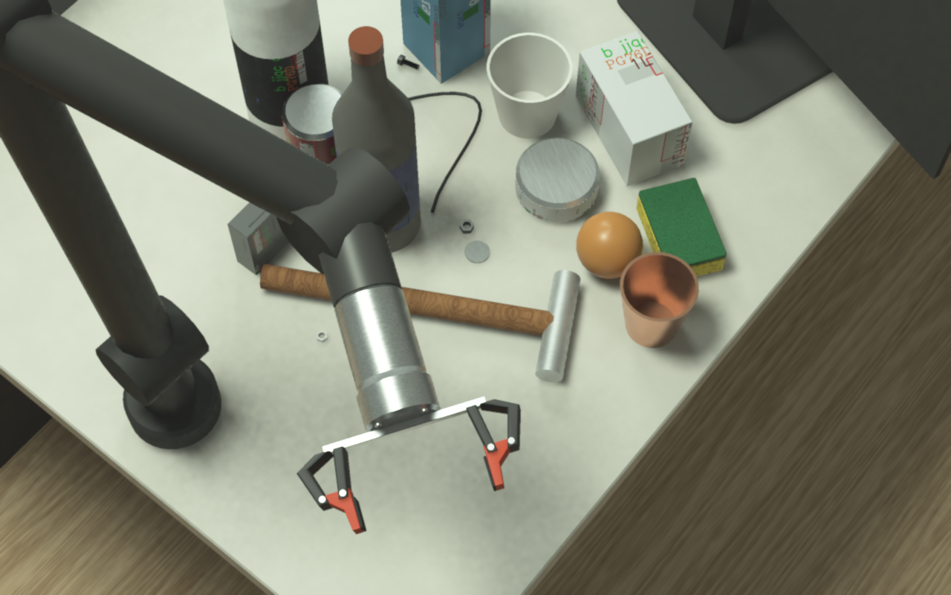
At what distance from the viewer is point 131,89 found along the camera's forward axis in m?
1.112

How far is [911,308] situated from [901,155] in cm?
26.7

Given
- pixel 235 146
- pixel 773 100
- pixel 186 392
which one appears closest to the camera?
pixel 235 146

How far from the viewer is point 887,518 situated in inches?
87.29

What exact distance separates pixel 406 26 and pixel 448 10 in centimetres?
9.8

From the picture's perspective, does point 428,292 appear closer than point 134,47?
Yes

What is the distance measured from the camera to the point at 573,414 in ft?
5.078

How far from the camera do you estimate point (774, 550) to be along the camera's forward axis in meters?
2.196

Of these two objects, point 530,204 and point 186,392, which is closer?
point 186,392

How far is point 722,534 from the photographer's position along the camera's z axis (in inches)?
86.88

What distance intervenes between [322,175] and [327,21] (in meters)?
0.630

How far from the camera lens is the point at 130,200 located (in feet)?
5.450

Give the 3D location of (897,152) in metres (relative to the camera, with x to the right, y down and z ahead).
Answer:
(0.651, -0.224, 2.499)

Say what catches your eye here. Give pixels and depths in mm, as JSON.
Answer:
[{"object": "cup", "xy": [657, 297], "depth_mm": 1594}]

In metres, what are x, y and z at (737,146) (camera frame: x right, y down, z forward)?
(0.273, -0.157, 1.691)

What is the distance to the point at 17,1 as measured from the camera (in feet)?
3.512

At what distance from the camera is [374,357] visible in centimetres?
114.7

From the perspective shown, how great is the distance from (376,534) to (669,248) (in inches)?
15.81
